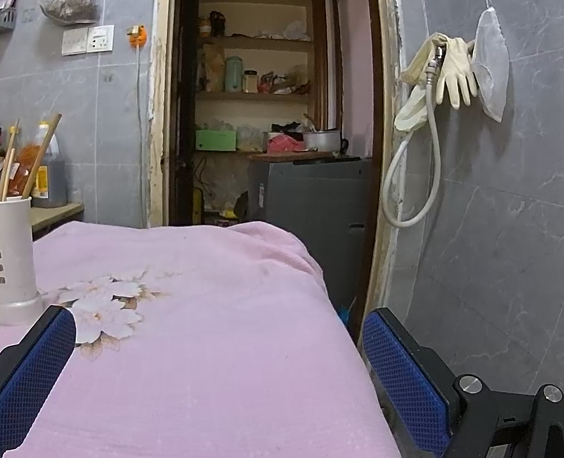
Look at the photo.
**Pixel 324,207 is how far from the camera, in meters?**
Approx. 1.393 meters

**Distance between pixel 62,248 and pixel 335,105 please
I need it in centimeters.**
Approx. 190.5 centimeters

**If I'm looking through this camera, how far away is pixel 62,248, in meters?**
Approx. 0.492 meters

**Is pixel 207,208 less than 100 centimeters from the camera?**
Nope

